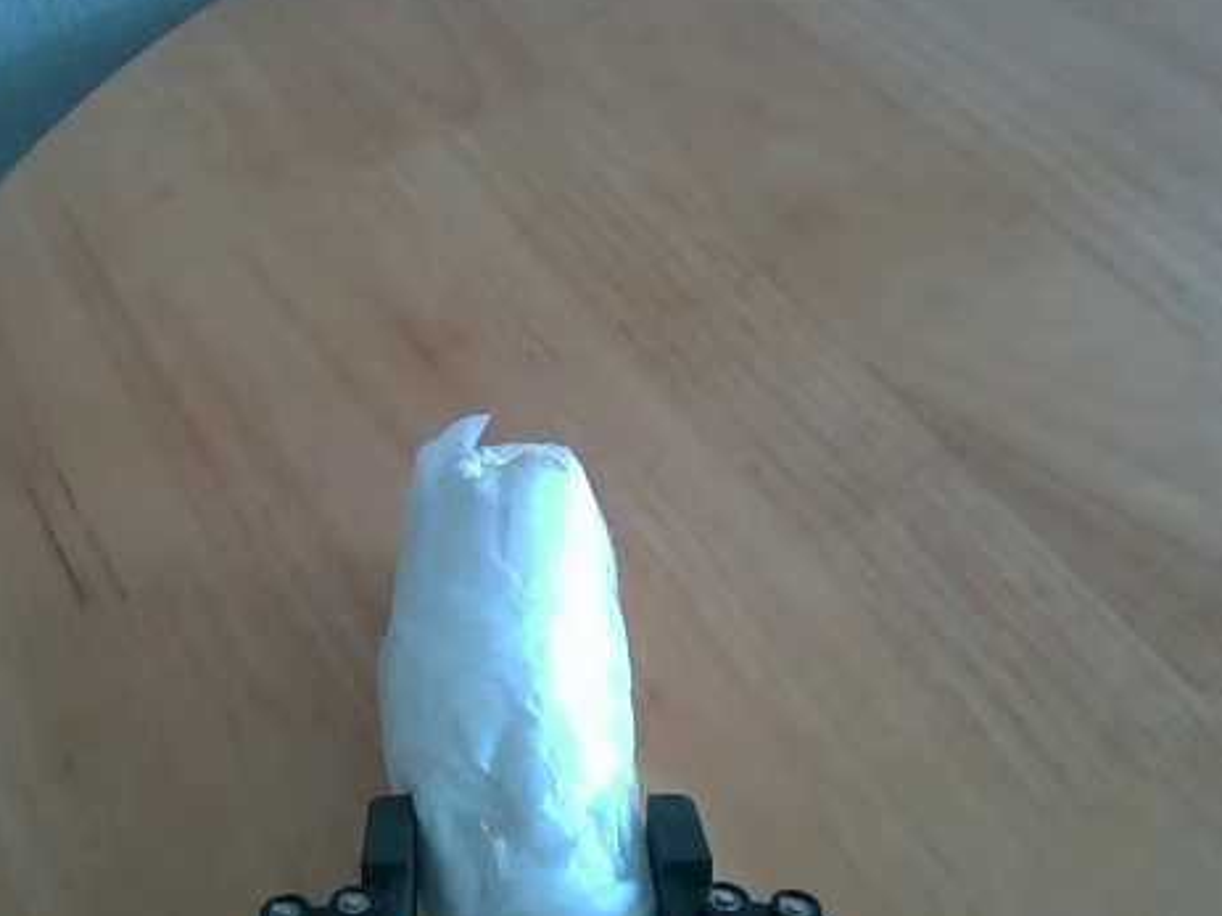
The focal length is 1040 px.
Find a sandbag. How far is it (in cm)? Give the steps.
Position in the image: (513, 700)
Edges: (384, 737), (630, 707)
Apparent span = sqrt((630 - 384)^2 + (737 - 707)^2) = 248 px
Actual span ≈ 4.1 cm
Distance from the camera = focal length * actual span / apparent span = 1040 * 4.1 / 248 = 17.2 cm
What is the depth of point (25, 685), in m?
0.227
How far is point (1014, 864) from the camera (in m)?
0.199
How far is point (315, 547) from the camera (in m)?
0.241
